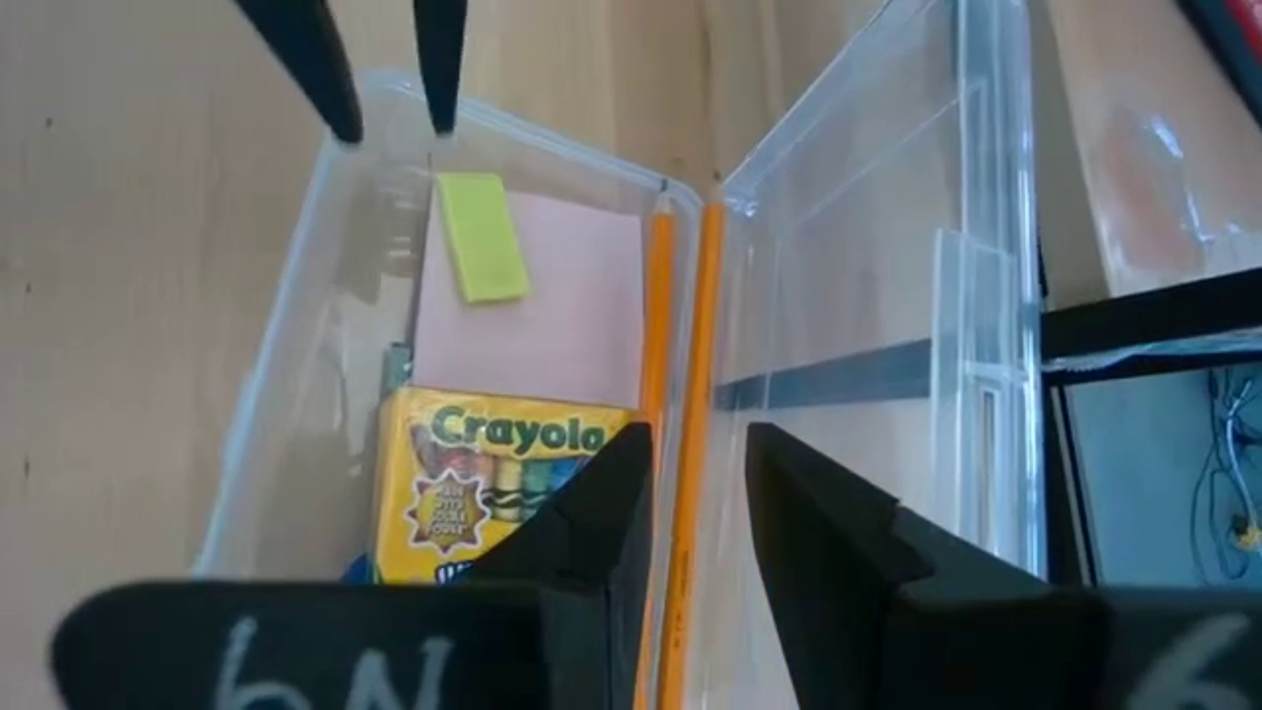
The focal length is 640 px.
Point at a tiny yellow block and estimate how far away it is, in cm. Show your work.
Location: (480, 235)
Edges: (465, 172), (497, 302)
Size in the image = √((497 − 465)² + (302 − 172)²) = 134 px
Physical size ≈ 4.8 cm
Distance from the camera = focal length × physical size ÷ size in the image = 640 × 4.8 ÷ 134 = 22.9 cm
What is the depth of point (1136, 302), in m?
0.13
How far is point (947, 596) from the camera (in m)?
0.06
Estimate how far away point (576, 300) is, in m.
0.24
